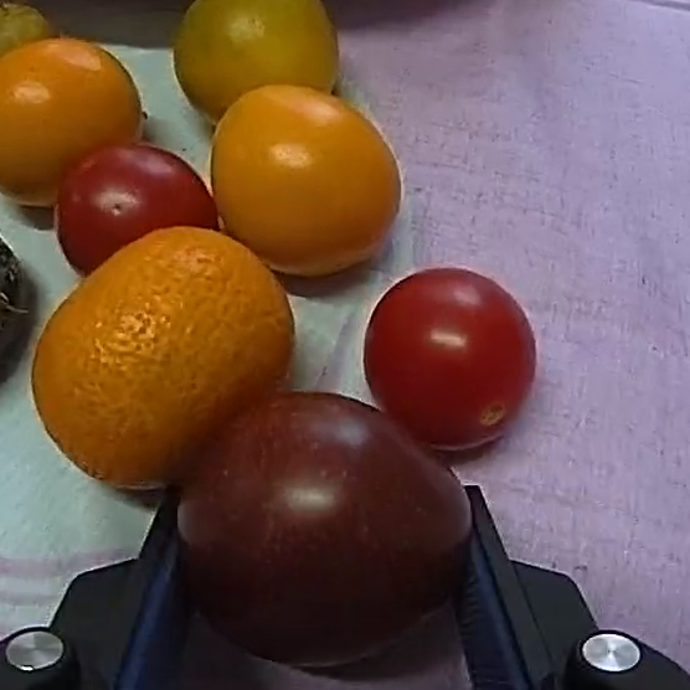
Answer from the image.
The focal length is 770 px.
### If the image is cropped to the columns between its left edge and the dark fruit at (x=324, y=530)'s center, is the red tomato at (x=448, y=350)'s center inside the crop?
No.

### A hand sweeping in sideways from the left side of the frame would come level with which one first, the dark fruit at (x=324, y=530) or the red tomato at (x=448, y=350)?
The dark fruit.

